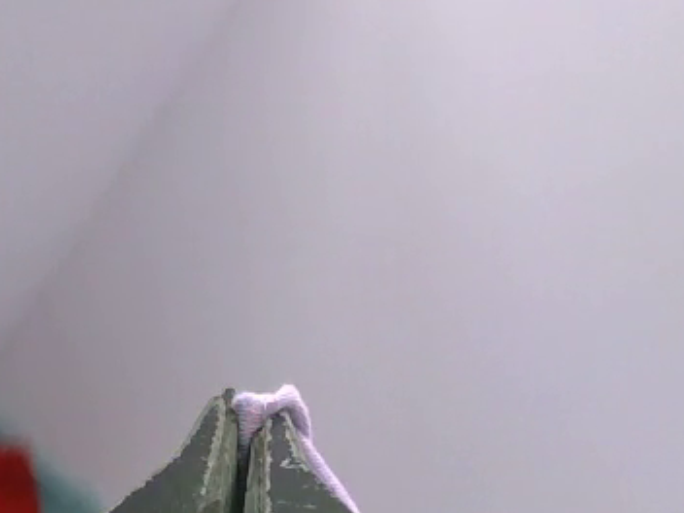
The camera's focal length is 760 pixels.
In this image, the depth of the surface at x=0, y=14 is roughly 436 millimeters.
The depth at the surface at x=609, y=309 is 763 millimeters.
In camera coordinates, the surface at x=94, y=434 has a depth of 866 millimeters.
The distance between the lens and the surface at x=22, y=224 is 656 millimeters.
The photo places the surface at x=613, y=313 at a depth of 764 millimeters.
